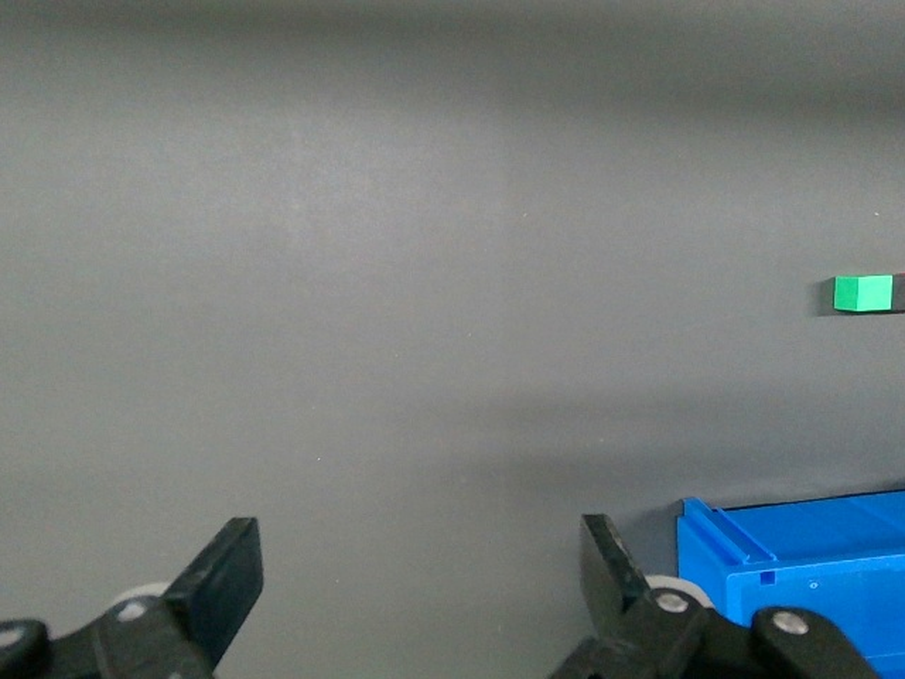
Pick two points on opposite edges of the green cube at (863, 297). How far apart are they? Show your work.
Actual size ≈ 3.6 cm
Edge pixels: (863, 276), (863, 311)
Size in pixels = 311 - 276 = 35 px
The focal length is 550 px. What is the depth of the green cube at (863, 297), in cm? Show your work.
Depth = focal length * actual size / size in pixels = 550 * 3.6 / 35 = 56.6 cm
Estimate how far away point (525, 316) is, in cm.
57.9
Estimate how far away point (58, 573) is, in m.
0.604
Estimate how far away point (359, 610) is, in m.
0.622
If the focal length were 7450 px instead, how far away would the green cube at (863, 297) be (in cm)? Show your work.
Depth = focal length * actual size / size in pixels = 7450 * 3.6 / 35 = 766.3 cm
